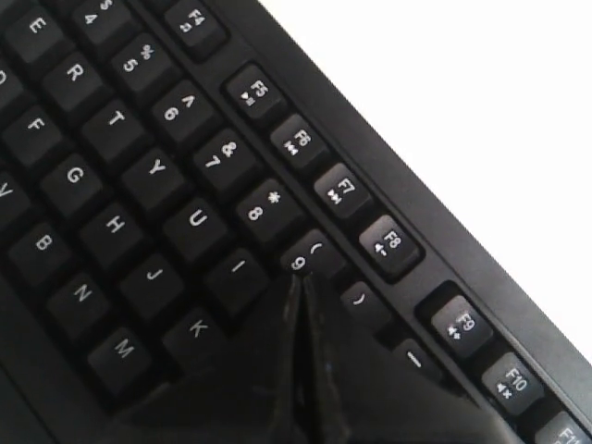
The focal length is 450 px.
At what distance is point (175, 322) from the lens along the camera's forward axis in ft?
0.408

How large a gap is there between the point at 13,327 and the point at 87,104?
0.066 meters

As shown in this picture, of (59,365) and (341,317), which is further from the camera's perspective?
(59,365)

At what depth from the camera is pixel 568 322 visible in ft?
0.480

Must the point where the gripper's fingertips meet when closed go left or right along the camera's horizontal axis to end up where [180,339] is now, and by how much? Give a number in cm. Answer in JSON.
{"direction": "left", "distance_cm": 3.2}

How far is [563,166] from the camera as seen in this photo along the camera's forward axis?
0.506 feet

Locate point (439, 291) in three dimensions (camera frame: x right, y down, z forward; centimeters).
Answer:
(3.9, 2.4, 12.4)

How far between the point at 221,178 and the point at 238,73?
3.1 cm

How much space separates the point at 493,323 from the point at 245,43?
10.5 cm

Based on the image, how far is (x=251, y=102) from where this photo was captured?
0.130 meters

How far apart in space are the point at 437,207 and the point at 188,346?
0.256ft

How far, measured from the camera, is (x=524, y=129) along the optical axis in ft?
0.511

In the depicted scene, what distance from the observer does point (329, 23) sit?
15.9 centimetres

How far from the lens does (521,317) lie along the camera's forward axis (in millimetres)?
123

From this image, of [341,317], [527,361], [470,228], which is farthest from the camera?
[470,228]

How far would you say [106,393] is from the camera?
12.3 cm

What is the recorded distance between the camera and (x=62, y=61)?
5.34 inches

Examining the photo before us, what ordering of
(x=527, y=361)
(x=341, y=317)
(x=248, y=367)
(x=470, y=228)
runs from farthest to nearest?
(x=470, y=228) > (x=527, y=361) > (x=341, y=317) > (x=248, y=367)

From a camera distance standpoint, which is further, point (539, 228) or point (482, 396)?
point (539, 228)

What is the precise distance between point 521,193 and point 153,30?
12.8 centimetres

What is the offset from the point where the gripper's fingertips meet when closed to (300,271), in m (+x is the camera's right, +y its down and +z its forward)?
(0.000, -0.015, 0.004)

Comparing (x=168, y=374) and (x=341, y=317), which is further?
(x=168, y=374)

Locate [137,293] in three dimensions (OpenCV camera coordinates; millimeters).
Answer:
(-44, 25, 126)

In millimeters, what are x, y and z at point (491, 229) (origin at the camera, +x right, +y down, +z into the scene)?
(64, 9, 150)

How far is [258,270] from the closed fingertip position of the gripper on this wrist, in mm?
20

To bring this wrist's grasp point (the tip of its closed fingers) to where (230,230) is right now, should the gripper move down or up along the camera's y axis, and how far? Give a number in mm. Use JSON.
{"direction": "up", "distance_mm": 26}

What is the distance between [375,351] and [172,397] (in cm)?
3.5
